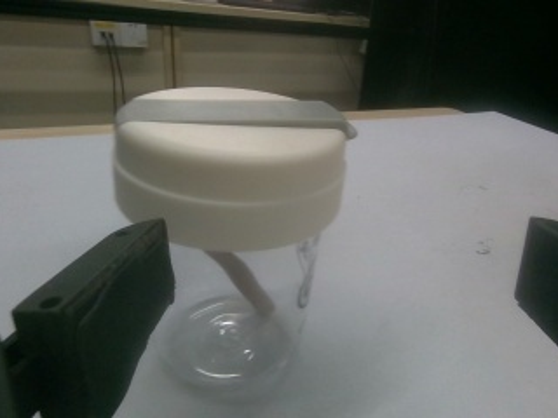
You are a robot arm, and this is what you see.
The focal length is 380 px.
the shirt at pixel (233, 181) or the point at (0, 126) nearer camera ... no shirt in this image
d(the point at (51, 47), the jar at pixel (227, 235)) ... 140.4 centimetres
